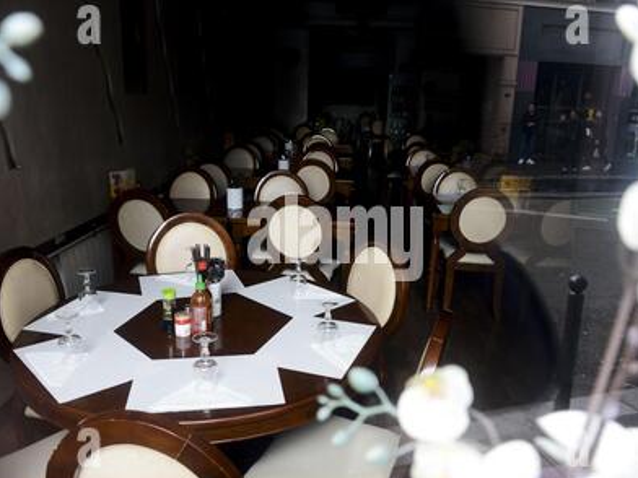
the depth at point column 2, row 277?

8.9 ft

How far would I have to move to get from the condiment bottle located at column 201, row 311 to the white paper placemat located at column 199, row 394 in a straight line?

1.3 ft

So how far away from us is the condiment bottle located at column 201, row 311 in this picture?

8.1 ft

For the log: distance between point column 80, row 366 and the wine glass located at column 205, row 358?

1.2 ft

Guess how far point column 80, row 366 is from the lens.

7.5 ft

